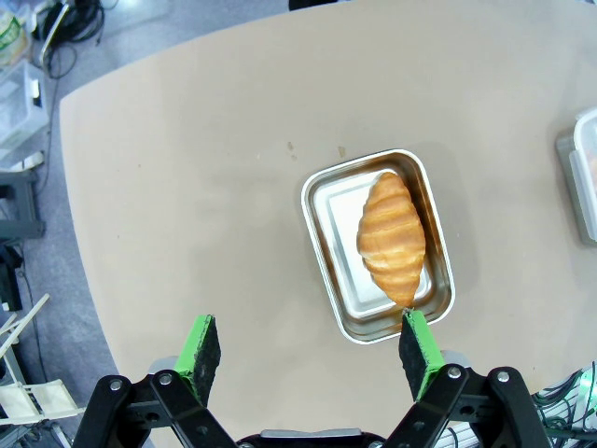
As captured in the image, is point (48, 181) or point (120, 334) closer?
point (120, 334)

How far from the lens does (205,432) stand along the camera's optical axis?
7.3 cm

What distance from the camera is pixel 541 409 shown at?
1.718 ft

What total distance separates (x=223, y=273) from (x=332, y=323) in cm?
14.2

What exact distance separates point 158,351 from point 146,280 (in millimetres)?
99

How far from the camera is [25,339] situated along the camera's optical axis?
134.6cm

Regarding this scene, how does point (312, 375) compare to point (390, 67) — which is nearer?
point (390, 67)

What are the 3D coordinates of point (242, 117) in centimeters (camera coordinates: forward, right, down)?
(37.2, -6.3, -12.8)

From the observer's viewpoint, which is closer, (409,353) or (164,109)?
(409,353)

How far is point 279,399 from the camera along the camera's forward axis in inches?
15.83

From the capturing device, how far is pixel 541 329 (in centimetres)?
37.4

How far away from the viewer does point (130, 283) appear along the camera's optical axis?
1.306 ft

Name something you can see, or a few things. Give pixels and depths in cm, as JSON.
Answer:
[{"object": "open steel container", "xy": [326, 208], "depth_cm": 36.9}]

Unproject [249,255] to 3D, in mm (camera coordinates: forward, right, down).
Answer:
(386, -56, 31)

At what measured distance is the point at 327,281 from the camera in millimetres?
331

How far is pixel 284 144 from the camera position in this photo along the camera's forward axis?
37.2 cm

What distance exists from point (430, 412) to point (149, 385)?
0.280ft

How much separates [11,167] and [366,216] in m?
1.836
